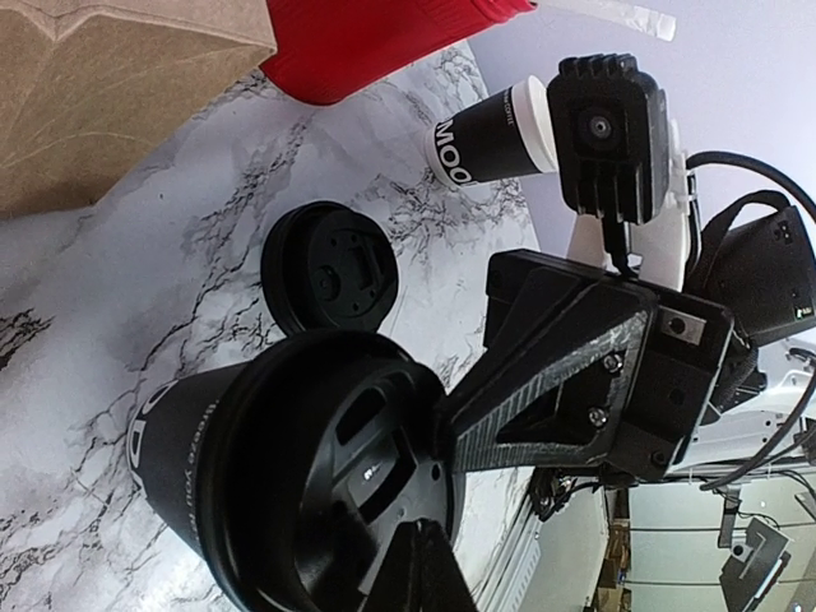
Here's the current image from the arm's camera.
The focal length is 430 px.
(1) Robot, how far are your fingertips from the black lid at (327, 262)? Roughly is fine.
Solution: Approx. 16 cm.
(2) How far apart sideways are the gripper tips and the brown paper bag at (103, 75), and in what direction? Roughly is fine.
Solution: Left by 7 cm.
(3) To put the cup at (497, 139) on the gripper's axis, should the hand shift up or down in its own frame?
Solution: Up.
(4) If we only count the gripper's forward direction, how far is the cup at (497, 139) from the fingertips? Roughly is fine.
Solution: Approx. 29 cm.
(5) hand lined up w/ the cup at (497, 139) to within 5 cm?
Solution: No.
